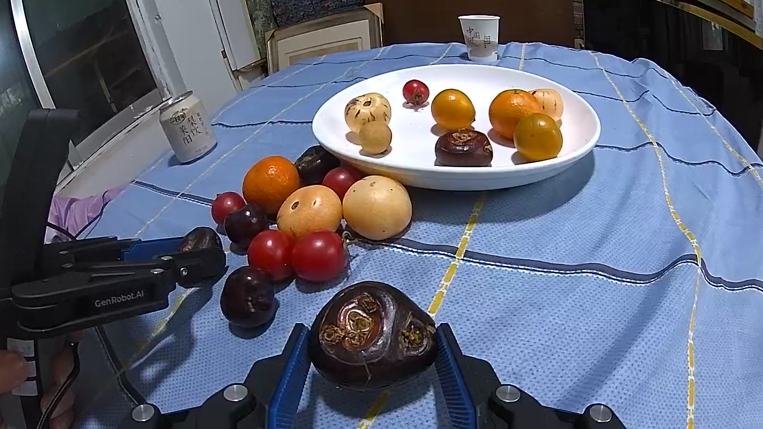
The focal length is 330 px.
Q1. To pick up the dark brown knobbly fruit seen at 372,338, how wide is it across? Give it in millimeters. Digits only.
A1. 41

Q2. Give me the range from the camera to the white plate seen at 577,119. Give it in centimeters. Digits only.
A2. 22.8

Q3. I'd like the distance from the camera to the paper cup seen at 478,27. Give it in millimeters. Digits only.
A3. 428

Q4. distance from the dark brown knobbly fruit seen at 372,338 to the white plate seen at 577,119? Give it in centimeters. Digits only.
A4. 26.0

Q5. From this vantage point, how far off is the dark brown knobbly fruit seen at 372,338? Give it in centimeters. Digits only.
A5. 10.7

